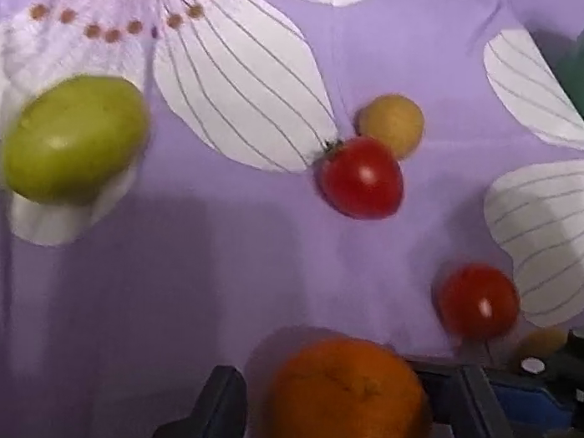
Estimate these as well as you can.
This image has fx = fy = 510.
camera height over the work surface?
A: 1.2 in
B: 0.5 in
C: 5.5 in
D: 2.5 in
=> C
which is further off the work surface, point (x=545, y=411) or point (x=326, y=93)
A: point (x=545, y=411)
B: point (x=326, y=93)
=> A
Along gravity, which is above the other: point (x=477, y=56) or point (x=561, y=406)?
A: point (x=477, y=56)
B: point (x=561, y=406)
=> B
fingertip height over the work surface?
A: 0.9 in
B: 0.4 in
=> A
